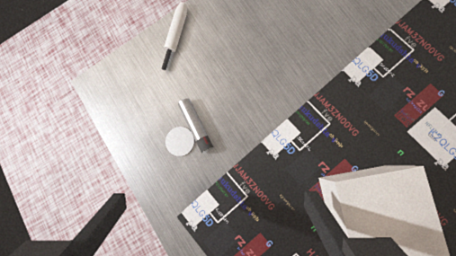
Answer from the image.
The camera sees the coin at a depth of 220 millimetres.
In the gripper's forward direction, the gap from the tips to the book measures 43 millimetres.
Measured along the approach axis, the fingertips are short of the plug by 104 millimetres.
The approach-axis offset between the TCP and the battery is 73 millimetres.
